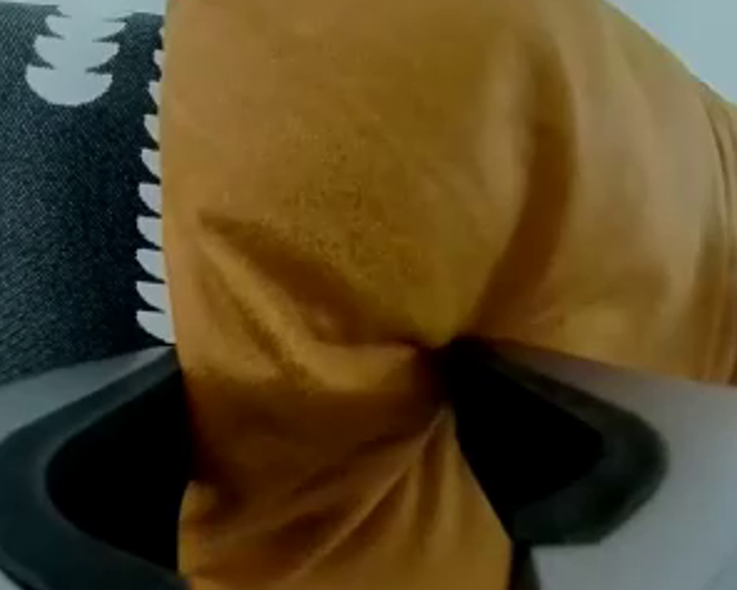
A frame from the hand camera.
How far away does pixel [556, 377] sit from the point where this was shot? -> 7.5 cm
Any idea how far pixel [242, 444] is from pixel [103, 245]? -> 14.2 cm
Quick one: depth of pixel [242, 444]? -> 8.4 cm
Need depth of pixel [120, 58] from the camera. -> 13.7 cm
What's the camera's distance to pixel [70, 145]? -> 14.0 cm
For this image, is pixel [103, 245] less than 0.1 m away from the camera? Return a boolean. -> False
